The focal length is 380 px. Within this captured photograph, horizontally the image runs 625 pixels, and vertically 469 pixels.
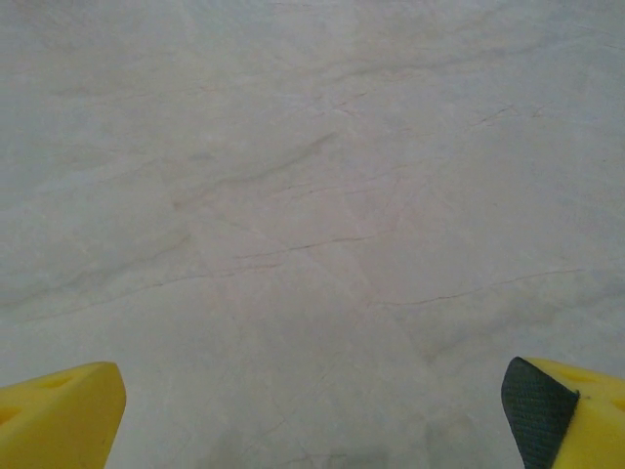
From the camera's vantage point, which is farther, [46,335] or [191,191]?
[191,191]

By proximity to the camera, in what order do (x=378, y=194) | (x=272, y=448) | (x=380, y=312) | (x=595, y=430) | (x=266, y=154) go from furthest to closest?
(x=266, y=154), (x=378, y=194), (x=380, y=312), (x=272, y=448), (x=595, y=430)

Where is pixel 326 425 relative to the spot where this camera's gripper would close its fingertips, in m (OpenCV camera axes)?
(0.005, 0.032, 0.042)

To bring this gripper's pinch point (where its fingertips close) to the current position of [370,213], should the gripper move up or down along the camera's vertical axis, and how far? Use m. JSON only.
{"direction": "up", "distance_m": 0.046}

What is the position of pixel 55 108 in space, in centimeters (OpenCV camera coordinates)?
(-16.4, -8.2, 24.7)

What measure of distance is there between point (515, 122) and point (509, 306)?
110 millimetres

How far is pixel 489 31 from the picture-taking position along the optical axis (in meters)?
0.26

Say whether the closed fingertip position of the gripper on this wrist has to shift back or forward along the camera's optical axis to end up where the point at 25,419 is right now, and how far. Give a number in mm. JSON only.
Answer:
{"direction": "back", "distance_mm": 28}

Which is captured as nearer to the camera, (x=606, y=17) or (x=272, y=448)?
(x=272, y=448)

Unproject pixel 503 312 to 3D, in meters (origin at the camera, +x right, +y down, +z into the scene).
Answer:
(0.078, 0.030, 0.151)

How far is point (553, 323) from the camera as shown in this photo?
0.483 ft

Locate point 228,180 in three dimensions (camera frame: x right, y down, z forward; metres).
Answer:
(-0.042, -0.029, 0.201)

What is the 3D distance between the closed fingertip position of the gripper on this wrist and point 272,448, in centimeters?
5.6

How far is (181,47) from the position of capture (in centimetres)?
27.4

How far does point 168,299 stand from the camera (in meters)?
0.17

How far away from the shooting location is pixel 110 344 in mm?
157

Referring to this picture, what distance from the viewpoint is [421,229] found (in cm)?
17.5

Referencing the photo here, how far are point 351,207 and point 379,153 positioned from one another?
3.8 centimetres

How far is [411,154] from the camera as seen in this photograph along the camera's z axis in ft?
0.66

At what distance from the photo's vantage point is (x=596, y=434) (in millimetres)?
65

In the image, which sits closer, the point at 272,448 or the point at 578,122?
the point at 272,448

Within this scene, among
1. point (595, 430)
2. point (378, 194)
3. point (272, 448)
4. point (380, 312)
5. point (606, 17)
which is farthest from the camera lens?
point (606, 17)

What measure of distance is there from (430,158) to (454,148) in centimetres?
1.6

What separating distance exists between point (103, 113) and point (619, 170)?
0.29 m

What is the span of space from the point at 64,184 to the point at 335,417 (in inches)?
7.31

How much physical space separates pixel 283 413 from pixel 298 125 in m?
0.15

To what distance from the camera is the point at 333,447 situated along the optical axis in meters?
0.13
